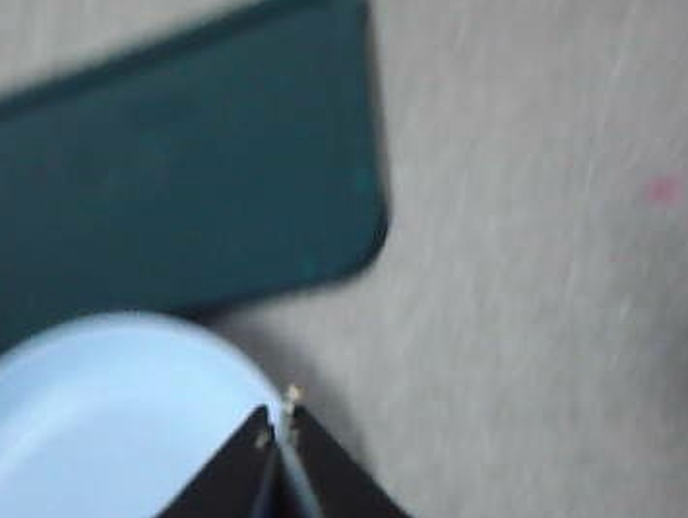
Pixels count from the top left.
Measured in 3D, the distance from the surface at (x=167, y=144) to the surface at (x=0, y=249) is 0.096 m.
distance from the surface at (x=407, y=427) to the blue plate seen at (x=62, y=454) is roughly 0.139 m
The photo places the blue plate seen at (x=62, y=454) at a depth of 0.338 m.
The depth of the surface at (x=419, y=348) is 0.312 m.
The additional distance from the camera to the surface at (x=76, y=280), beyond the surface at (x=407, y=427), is 0.076 m.
